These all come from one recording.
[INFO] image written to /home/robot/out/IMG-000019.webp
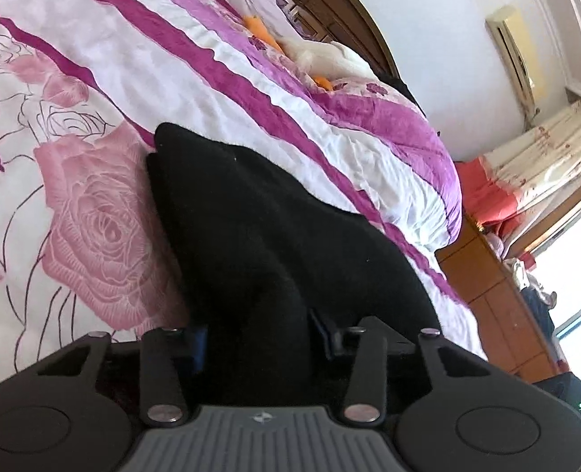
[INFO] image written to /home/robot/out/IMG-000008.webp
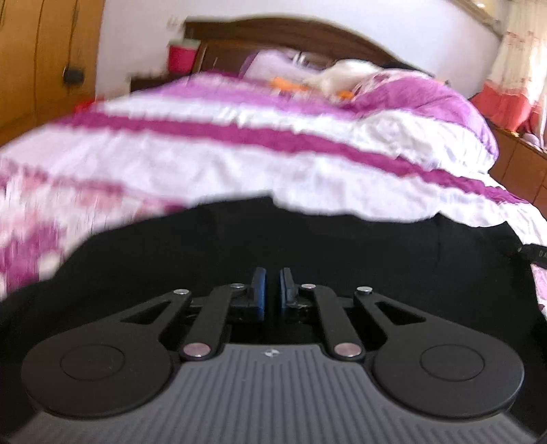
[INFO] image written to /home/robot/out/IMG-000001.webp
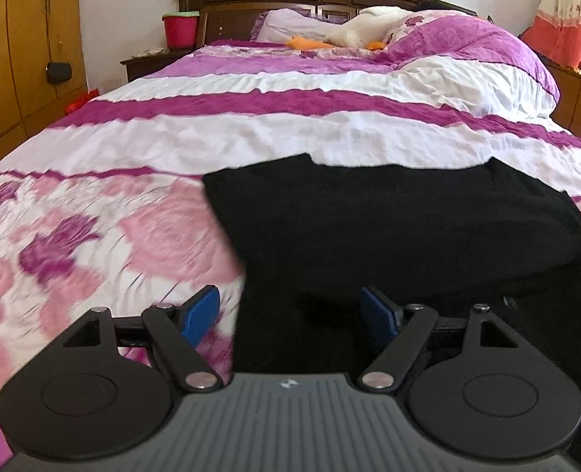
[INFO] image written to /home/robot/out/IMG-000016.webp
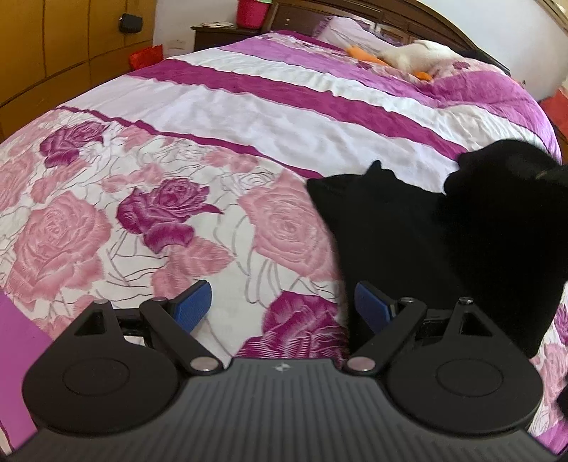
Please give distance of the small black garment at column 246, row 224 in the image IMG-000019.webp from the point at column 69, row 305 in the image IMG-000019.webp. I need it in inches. 3.8 inches.
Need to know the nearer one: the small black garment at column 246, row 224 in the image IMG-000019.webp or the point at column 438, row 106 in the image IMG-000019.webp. The small black garment at column 246, row 224 in the image IMG-000019.webp.
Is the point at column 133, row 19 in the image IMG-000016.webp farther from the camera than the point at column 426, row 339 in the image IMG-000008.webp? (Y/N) Y.
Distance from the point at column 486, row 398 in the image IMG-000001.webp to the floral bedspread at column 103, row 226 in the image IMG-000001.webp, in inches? 10.5 inches.
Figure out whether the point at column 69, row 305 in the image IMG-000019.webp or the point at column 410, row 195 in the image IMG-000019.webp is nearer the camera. The point at column 69, row 305 in the image IMG-000019.webp.
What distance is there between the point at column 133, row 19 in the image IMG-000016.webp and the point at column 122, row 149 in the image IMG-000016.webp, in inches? 81.8 inches.
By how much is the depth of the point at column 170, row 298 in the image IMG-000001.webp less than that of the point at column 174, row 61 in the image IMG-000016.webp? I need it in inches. 17.8 inches.
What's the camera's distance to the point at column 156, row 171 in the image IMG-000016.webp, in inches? 10.1 inches.
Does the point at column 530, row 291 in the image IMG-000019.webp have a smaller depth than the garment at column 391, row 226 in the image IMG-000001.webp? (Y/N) N.
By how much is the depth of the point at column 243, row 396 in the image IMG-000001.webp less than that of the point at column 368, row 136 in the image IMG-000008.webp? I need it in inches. 23.4 inches.
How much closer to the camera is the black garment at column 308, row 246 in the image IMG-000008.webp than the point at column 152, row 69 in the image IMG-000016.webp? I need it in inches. 12.7 inches.
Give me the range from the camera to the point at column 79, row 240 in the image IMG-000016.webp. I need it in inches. 6.9 inches.
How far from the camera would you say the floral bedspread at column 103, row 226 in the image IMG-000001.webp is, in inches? 8.6 inches.
